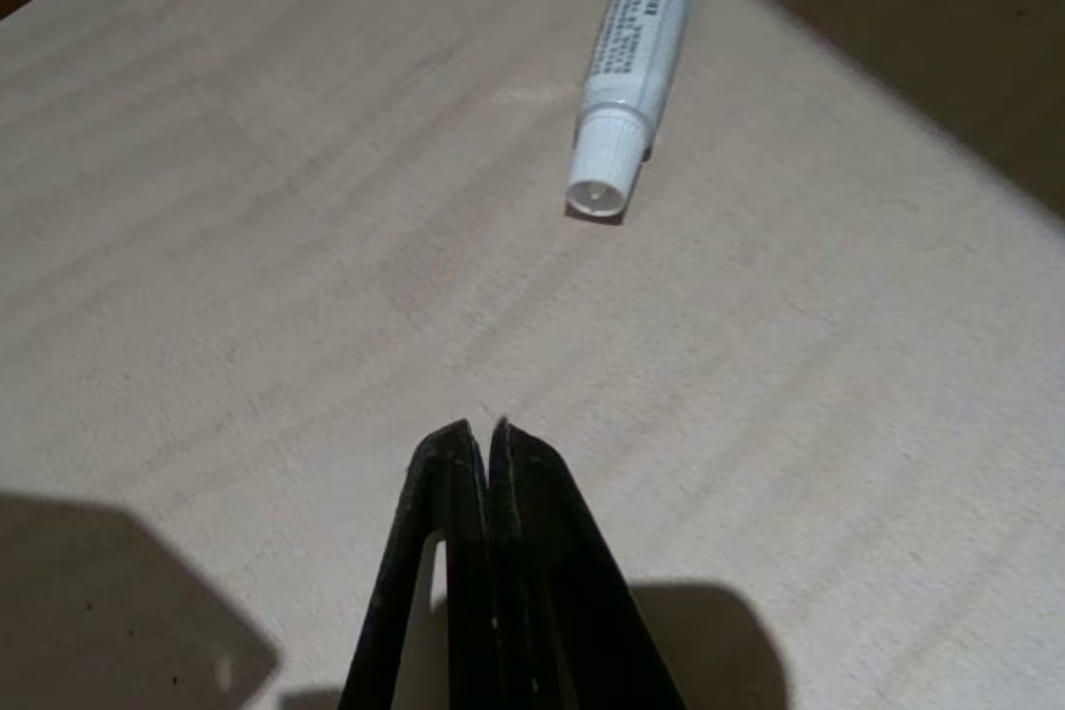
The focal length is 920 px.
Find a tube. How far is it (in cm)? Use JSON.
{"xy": [623, 97], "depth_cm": 13.4}
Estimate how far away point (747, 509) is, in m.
0.119
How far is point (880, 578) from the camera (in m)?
0.112
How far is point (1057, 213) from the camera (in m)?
0.126
